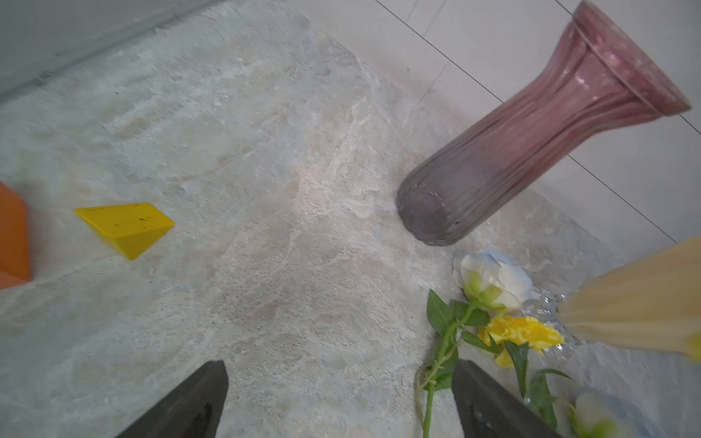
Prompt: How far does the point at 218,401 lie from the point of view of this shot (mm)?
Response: 85 mm

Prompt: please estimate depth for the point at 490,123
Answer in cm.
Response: 23.0 cm

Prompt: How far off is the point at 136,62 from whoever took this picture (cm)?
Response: 26.3 cm

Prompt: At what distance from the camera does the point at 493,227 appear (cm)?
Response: 38.8 cm

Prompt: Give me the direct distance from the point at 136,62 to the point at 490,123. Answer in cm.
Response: 36.8 cm

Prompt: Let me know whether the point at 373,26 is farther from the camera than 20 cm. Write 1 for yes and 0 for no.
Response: 1

